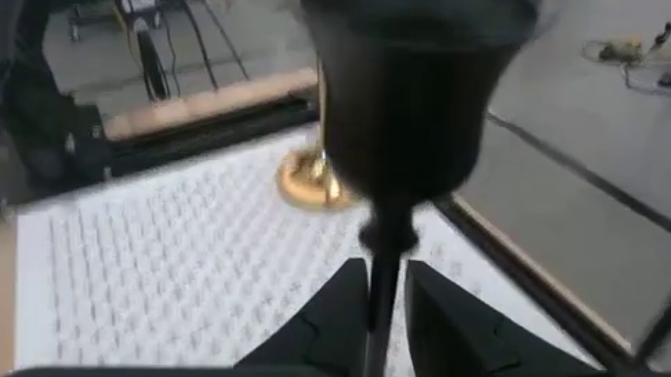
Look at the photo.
The distance between the lens and the point at (108, 53) is 10.4 feet.
In this photo, of the point at (87, 181) and the point at (180, 47), the more distant one is the point at (180, 47).
The depth of the point at (584, 209) is 6.0 feet.
When the point at (184, 314) and the point at (123, 200) are compared by distance to the camera, the closer is the point at (184, 314).
